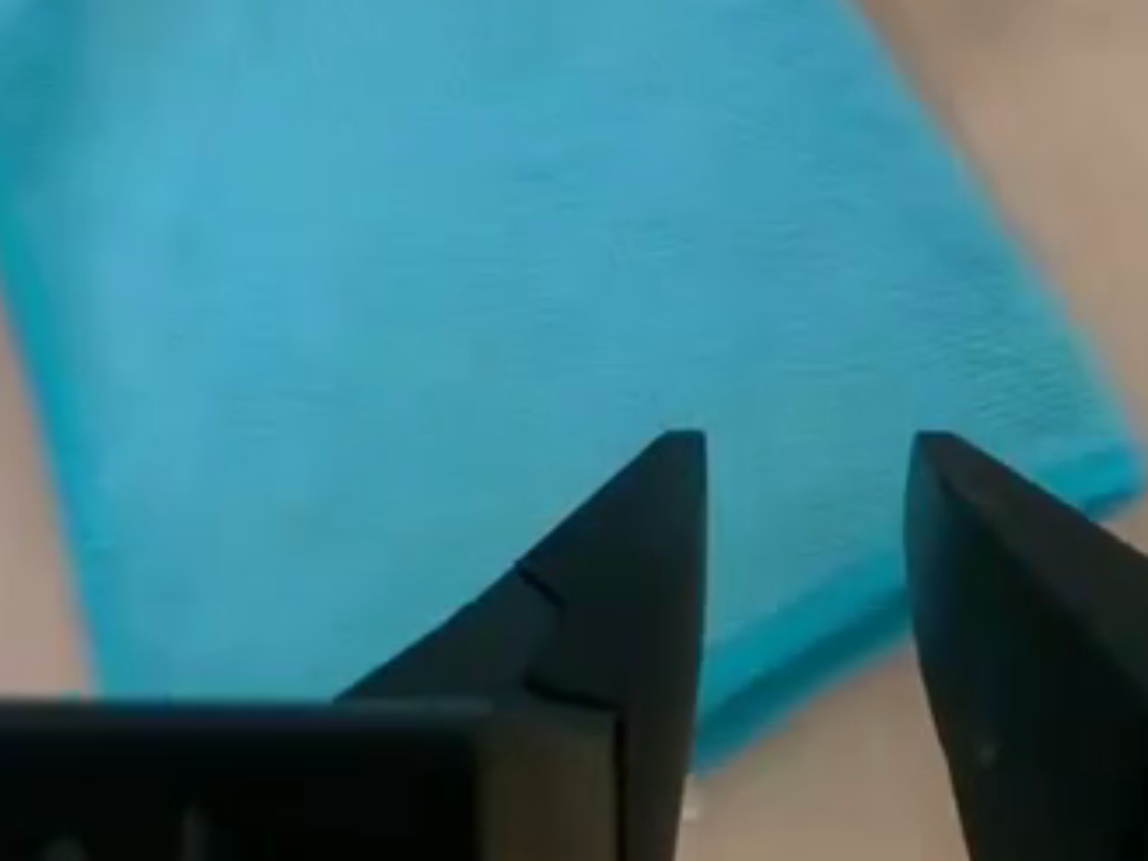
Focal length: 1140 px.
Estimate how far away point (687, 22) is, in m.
0.200
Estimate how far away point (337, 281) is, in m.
0.202
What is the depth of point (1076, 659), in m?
0.066
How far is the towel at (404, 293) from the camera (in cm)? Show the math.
Actual span ≈ 16.6 cm
Edge pixels: (63, 515), (850, 5)
Span in the image = √((850 − 63)² + (515 − 5)²) = 938 px
Depth = focal length × actual span / span in the image = 1140 × 16.6 / 938 = 20.2 cm
